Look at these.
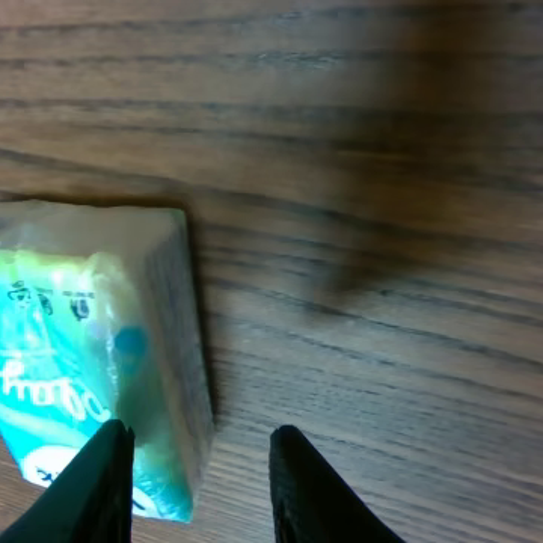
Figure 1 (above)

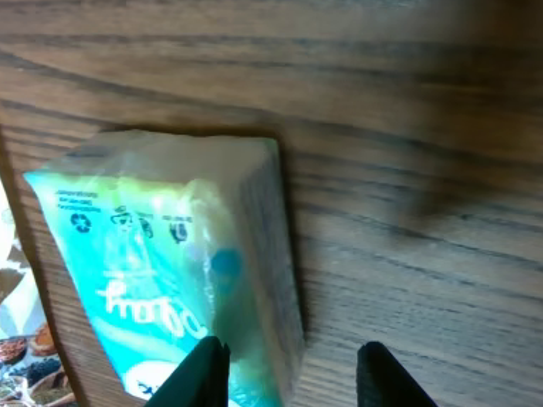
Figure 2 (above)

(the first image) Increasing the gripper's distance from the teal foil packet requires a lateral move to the right.
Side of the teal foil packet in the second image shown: left.
